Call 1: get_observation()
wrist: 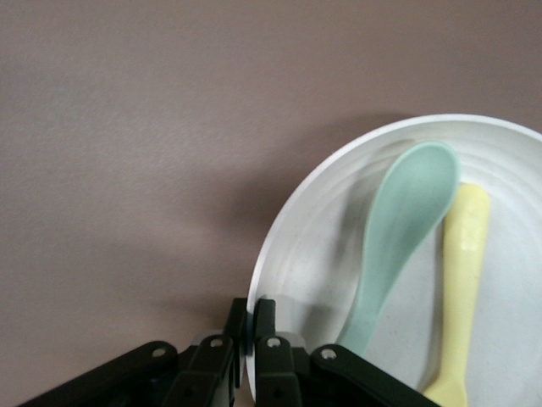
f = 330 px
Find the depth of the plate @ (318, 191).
Depth: 157 mm.

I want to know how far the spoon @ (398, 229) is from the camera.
Estimated at 157 mm.

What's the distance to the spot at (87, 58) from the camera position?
Estimated at 167 mm.

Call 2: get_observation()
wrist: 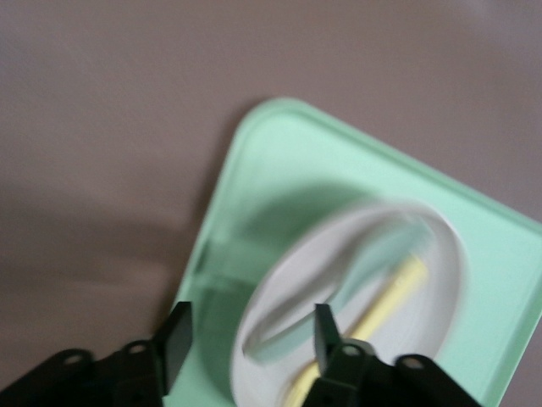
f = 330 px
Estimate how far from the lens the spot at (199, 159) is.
The depth is 193 mm.

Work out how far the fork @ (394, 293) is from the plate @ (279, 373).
I get 90 mm.

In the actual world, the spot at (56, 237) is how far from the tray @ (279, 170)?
I'd say 131 mm.

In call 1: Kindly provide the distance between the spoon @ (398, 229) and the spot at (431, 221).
Around 17 mm, point to point.

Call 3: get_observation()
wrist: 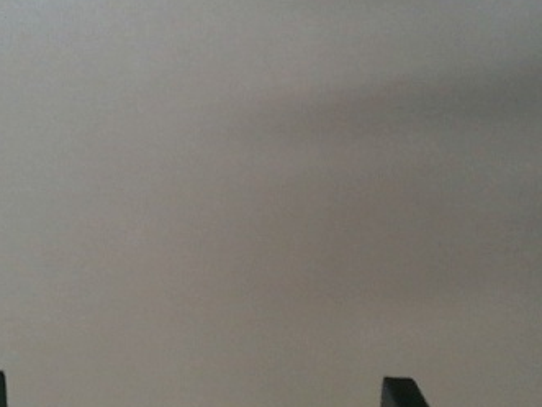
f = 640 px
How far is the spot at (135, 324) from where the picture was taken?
Maybe 587 mm.

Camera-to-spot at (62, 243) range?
Roughly 552 mm from the viewpoint.

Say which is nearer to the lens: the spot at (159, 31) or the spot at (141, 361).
The spot at (159, 31) is closer.

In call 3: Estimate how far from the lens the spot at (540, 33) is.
Looks like 516 mm.

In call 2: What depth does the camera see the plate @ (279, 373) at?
Looks like 209 mm.

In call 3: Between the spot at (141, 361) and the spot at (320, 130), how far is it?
Approximately 276 mm.

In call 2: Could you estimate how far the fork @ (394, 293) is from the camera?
Close to 216 mm.

